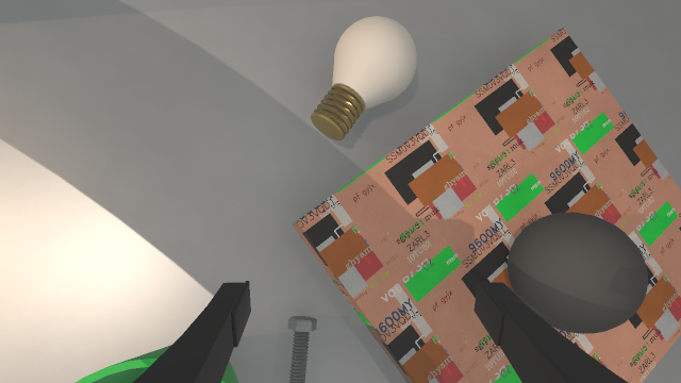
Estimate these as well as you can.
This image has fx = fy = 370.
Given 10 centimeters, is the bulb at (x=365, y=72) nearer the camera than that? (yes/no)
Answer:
no
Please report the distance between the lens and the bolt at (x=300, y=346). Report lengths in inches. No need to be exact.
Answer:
The camera sees the bolt at (x=300, y=346) at a depth of 9 inches.
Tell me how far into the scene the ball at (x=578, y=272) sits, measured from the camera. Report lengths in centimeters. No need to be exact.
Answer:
The ball at (x=578, y=272) has a depth from the camera of 18 centimeters.
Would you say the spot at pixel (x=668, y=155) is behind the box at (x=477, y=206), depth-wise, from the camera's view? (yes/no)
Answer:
yes
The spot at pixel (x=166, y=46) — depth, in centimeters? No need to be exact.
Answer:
The range from the camera to the spot at pixel (x=166, y=46) is 25 centimeters.
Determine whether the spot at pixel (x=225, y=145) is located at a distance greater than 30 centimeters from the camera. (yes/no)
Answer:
no
